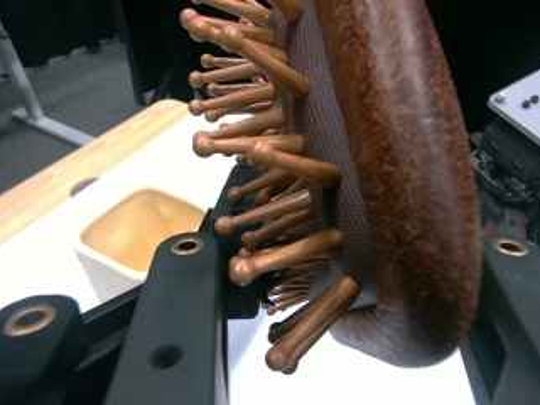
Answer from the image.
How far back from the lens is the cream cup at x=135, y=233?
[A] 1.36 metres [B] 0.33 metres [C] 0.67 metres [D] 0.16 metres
B
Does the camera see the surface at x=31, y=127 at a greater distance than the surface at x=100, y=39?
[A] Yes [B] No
B
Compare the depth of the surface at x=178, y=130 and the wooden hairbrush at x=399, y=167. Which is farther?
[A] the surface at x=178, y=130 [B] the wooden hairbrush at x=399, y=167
A
